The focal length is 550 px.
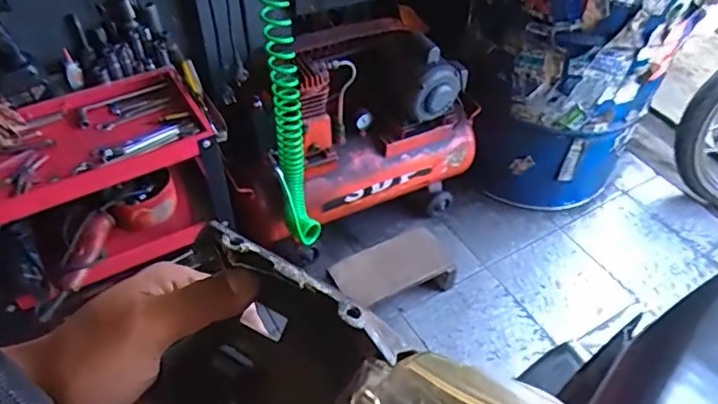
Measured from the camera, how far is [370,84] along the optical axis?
137.8 cm

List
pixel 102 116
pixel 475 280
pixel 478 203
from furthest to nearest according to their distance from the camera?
pixel 478 203 → pixel 475 280 → pixel 102 116

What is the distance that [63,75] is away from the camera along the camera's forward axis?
3.924ft

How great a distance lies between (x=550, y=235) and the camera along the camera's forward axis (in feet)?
5.325

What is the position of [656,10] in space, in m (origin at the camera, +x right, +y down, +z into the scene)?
(0.663, -0.427, 1.238)

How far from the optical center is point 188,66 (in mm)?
1091

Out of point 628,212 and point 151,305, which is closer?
point 151,305

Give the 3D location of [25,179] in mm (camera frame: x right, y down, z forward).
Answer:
(-607, -42, 1009)

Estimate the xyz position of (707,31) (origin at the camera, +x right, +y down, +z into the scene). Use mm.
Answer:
(1477, -720, 2349)

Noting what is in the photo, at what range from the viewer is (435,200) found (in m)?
1.615

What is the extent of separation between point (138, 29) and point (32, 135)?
11.76 inches

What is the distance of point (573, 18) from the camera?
1248 millimetres

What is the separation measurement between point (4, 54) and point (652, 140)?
198.6 cm

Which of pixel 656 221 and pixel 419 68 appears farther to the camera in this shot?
pixel 656 221

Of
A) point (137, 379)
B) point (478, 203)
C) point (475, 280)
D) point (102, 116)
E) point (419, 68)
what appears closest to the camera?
point (137, 379)

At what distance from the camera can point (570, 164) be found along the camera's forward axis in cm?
154.3

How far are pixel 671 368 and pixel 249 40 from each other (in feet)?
3.178

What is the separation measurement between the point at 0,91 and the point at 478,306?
1192mm

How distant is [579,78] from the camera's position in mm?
1363

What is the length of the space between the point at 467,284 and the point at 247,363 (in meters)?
1.275

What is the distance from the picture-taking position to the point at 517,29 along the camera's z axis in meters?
1.362

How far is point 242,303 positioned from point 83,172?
841 millimetres

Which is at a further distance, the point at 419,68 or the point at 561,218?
the point at 561,218
